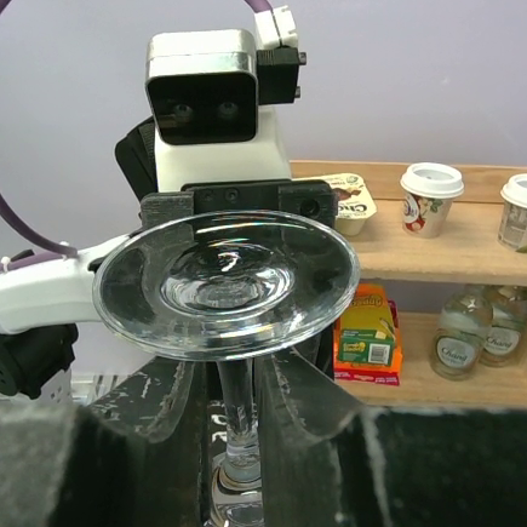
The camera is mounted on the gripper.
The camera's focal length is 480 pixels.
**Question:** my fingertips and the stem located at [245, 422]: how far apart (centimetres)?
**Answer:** roughly 3.0 centimetres

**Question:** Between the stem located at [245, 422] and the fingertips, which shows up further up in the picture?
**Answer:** the fingertips

